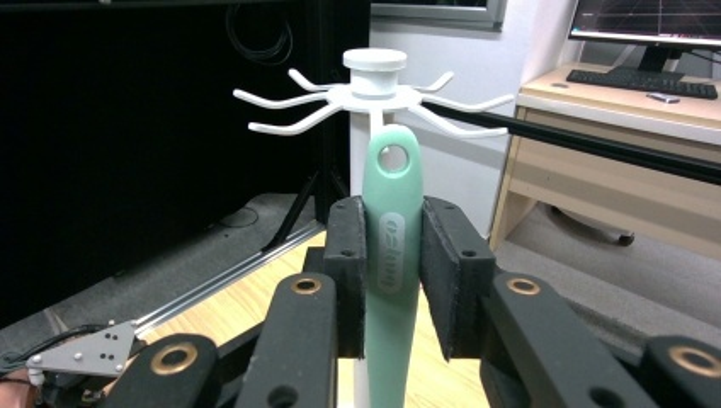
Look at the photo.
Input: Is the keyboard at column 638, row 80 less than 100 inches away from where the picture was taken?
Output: Yes.
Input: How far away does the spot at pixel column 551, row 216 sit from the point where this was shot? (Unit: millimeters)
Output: 1939 millimeters.
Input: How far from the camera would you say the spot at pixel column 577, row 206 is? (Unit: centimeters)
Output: 136.4 centimeters.
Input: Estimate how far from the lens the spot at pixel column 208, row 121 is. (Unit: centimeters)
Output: 150.6 centimeters.
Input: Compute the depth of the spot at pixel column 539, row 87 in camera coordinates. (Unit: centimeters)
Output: 129.4 centimeters.
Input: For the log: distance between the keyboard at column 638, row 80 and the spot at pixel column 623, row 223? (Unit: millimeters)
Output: 507 millimeters.
